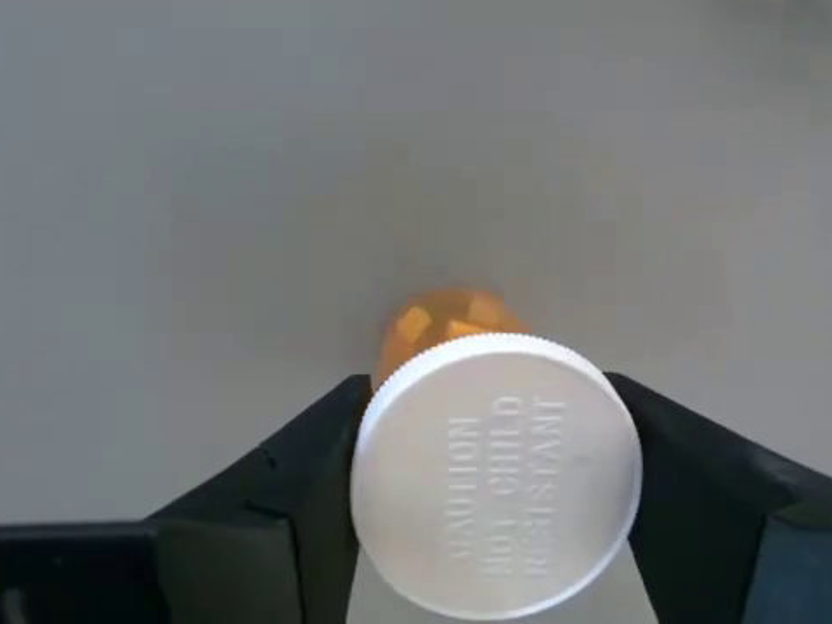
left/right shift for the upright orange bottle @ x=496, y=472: Left 0.003 meters.
